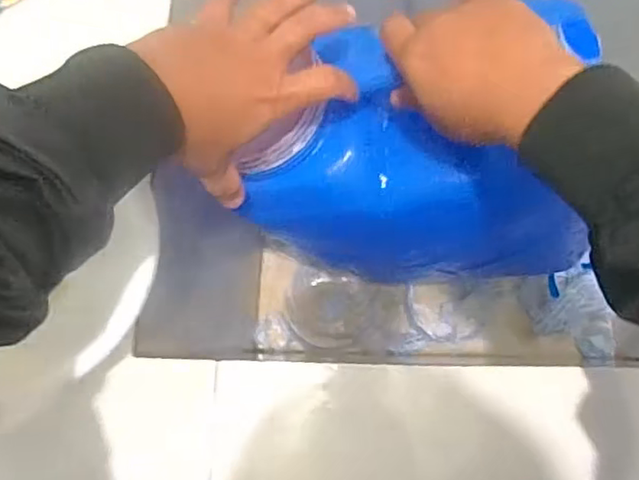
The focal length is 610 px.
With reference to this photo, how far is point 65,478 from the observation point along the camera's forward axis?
0.443 m

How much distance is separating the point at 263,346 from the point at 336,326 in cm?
10.9

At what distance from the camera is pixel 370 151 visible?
49.6 centimetres

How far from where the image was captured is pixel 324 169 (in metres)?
0.496

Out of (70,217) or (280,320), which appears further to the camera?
(280,320)

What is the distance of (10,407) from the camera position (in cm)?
43.0

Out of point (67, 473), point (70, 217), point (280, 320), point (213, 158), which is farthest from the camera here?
point (280, 320)

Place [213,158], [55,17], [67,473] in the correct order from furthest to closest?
[55,17] → [67,473] → [213,158]

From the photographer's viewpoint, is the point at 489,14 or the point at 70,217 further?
the point at 489,14

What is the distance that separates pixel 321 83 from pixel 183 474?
0.981ft

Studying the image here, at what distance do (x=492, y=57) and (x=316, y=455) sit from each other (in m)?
0.314

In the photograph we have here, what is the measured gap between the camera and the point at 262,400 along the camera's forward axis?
0.464m

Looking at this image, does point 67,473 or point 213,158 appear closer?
point 213,158

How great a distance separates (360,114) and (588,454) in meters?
0.309

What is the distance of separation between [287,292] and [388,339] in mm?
160

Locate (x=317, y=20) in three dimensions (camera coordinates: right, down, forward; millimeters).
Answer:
(-1, -150, 409)

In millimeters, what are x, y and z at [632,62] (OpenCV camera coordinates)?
(383, -217, 723)

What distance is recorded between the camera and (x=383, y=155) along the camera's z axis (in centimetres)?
49.8

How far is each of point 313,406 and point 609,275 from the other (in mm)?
253

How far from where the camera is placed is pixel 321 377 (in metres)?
0.472

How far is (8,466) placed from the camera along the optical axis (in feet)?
1.389

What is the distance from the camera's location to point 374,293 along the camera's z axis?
2.867ft

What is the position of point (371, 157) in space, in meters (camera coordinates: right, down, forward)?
(0.043, -0.069, 0.498)
